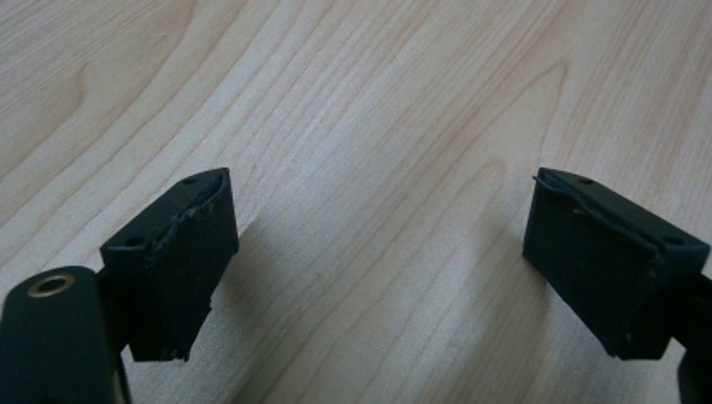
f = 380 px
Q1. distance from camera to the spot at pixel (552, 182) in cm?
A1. 8.3

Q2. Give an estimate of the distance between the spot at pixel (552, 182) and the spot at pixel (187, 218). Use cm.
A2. 7.7

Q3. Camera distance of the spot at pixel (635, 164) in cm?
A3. 11.2

